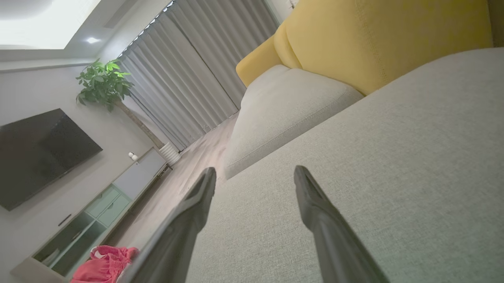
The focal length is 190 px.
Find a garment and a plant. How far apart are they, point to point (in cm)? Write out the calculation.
Garment: pixel (102, 268), depth ≈ 41.0 cm
Plant: pixel (105, 89), depth ≈ 291.0 cm
Difference across the image ≈ 230.4 cm
Depth difference = 291.0 - 41.0 = 250.0 cm
Total distance = √(difference across the image² + depth difference²) = √(230.4² + 250.0²) = 340.0 cm
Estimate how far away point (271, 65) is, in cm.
264.7
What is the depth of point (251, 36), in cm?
331.1
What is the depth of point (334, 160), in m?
0.30
